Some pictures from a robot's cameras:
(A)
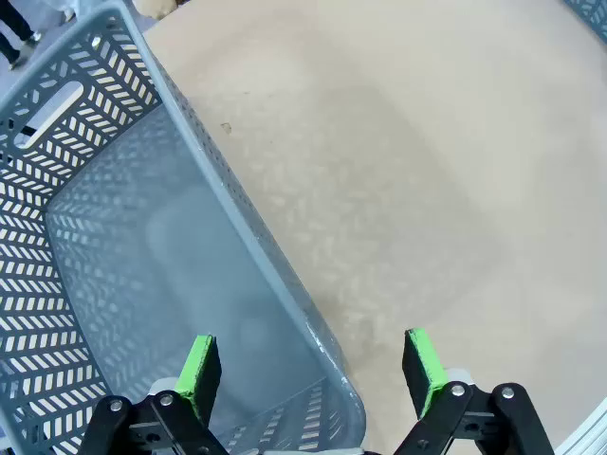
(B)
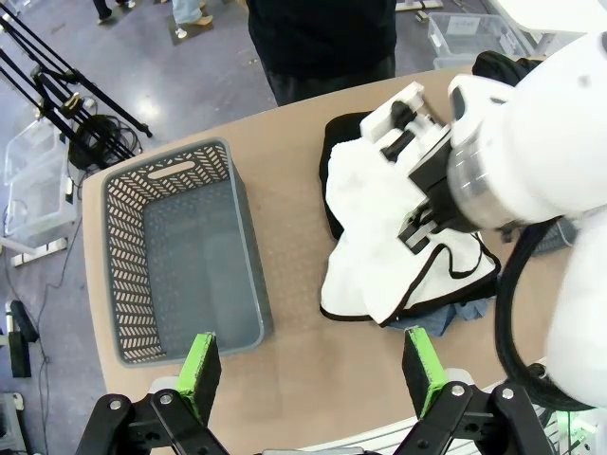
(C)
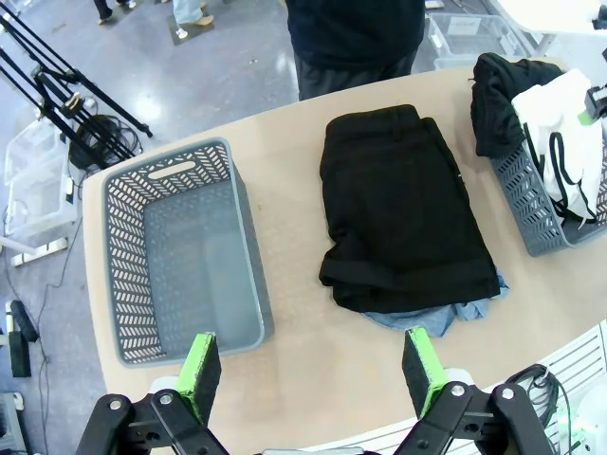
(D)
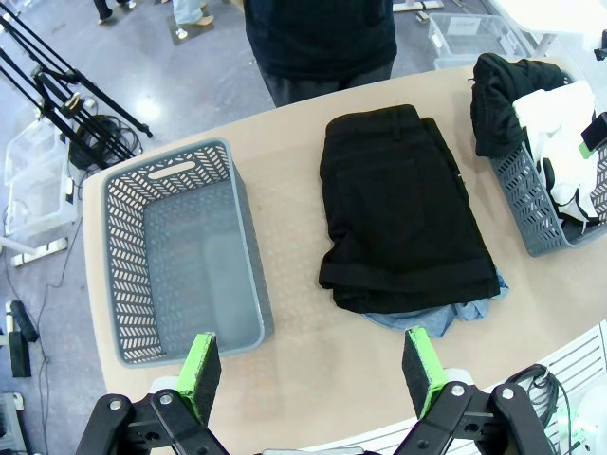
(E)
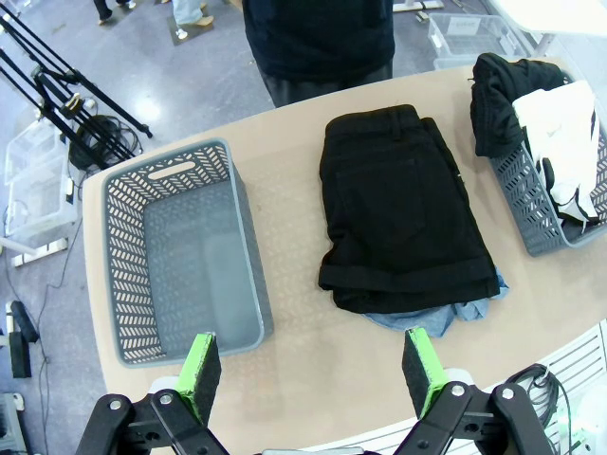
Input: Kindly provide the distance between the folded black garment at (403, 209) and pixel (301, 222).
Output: It comes to 172 millimeters.
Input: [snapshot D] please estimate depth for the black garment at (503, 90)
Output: 449 millimeters or so.
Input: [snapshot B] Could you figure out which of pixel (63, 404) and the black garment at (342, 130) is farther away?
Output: The more distant is pixel (63, 404).
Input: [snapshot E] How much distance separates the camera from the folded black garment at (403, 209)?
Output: Around 484 millimeters.
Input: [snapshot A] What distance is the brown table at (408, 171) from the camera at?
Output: Somewhere near 253 millimeters.
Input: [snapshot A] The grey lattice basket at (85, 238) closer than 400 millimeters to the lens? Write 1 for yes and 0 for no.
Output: 1
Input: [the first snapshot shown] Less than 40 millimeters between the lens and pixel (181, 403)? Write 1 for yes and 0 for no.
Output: 0
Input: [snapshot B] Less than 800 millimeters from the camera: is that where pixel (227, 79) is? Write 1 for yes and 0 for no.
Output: 0
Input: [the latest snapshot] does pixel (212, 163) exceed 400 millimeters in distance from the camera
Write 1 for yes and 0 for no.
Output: 1
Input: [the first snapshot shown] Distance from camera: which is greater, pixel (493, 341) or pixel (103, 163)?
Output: Pixel (103, 163) is further.
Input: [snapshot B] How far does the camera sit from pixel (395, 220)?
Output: Approximately 446 millimeters.
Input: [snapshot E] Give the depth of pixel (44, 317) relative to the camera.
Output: About 1435 millimeters.
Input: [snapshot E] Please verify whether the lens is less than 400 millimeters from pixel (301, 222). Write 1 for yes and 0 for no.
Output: 0
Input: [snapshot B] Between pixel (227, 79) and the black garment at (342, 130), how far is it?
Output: I get 1424 millimeters.
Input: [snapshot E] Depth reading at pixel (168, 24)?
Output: Estimated at 1933 millimeters.
